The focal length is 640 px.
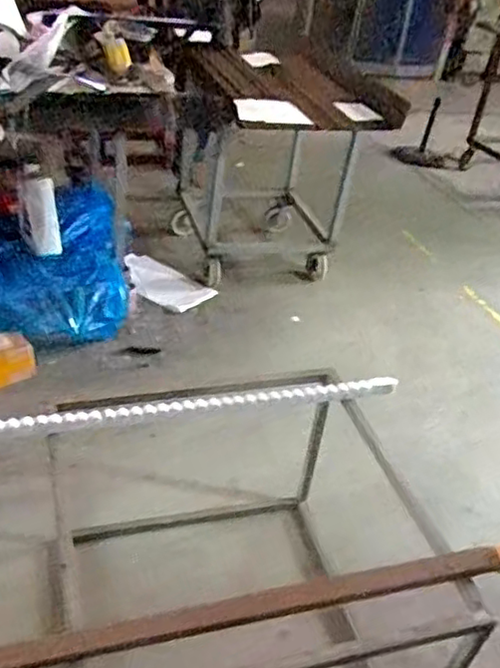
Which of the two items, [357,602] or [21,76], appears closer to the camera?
[357,602]

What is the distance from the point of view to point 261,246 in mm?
2612

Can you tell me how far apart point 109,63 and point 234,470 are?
4.076 feet

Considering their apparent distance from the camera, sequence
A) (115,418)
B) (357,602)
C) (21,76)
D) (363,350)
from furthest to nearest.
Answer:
(363,350) → (21,76) → (115,418) → (357,602)

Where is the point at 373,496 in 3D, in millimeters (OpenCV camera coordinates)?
(330, 435, 1712)

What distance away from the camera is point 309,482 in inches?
69.15

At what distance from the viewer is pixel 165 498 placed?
170.8 cm

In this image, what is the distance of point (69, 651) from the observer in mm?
888

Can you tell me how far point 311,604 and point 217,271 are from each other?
173.5cm

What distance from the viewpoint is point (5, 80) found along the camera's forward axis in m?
1.722

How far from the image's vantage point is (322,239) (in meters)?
2.756

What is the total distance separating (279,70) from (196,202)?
627 millimetres

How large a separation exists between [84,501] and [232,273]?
1.223 m

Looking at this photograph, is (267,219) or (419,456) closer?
(419,456)

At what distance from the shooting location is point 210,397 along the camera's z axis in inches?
52.60

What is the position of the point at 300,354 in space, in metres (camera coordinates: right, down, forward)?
(0.184, 0.076, 2.358)

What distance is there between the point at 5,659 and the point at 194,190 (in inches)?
84.97

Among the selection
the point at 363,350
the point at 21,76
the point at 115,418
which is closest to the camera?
the point at 115,418

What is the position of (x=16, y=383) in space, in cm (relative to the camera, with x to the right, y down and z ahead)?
(-71.4, 15.1, 193.1)

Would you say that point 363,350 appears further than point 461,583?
Yes

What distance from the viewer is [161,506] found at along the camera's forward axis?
1678 millimetres

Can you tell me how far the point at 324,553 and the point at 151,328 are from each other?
3.650ft

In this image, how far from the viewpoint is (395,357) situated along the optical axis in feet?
7.681
